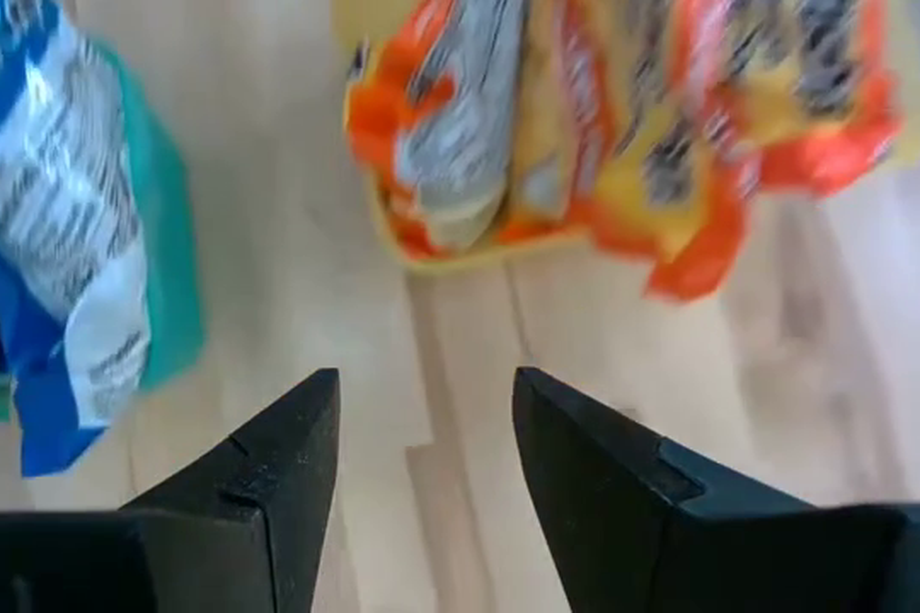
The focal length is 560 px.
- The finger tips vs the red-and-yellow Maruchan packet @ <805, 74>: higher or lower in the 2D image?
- lower
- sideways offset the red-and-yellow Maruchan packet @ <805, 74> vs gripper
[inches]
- 4 in right
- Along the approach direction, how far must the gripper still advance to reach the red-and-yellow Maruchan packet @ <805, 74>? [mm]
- 78 mm
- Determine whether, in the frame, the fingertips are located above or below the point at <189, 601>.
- above
